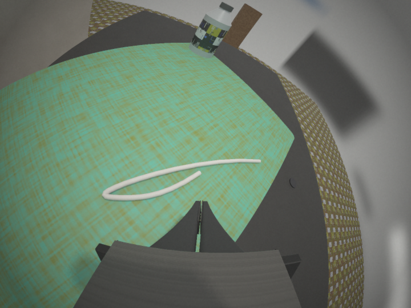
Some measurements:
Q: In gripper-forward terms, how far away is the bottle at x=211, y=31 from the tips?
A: approximately 24.0 cm
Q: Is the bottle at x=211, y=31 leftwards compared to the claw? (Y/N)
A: N
